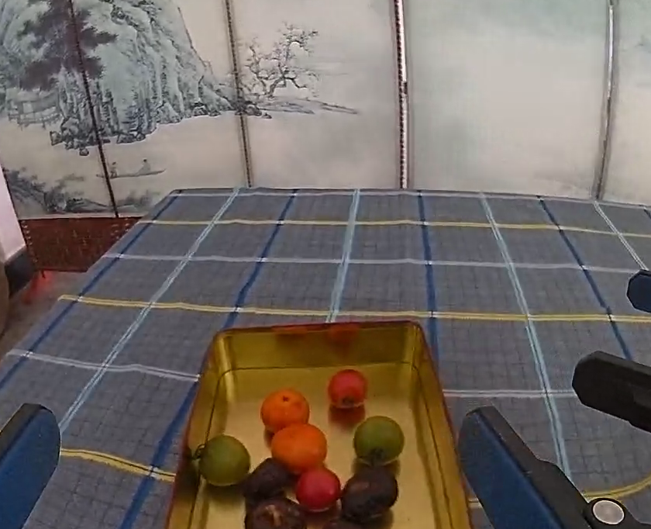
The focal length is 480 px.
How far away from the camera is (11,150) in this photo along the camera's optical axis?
1.424 meters

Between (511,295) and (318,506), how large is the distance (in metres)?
0.331

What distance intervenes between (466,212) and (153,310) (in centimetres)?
46.9

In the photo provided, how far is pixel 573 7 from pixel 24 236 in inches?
77.90

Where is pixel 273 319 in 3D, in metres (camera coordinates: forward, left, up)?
(0.488, 0.053, -0.057)

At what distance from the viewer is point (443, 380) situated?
0.403 metres

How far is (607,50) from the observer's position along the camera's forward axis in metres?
0.862

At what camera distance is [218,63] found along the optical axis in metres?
1.216

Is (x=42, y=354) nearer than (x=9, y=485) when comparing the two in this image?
No

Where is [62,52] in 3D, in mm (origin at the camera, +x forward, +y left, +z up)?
(1219, 802, 677)

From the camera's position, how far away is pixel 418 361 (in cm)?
39.1

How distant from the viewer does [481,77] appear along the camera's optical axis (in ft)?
3.141

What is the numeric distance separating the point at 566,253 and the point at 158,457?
21.41 inches

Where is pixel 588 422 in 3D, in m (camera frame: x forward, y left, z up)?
(0.344, -0.227, -0.130)

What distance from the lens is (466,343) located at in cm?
44.4

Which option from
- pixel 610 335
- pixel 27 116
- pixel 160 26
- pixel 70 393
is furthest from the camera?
pixel 27 116

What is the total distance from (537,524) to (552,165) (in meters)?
1.116

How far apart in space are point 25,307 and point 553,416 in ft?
6.101

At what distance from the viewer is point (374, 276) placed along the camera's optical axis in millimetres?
553

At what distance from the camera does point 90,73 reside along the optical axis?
1255 millimetres

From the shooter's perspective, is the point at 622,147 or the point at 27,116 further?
the point at 27,116

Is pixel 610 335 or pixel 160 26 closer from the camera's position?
pixel 610 335

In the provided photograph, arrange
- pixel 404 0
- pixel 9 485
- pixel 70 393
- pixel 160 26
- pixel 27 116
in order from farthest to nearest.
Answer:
1. pixel 27 116
2. pixel 160 26
3. pixel 404 0
4. pixel 70 393
5. pixel 9 485
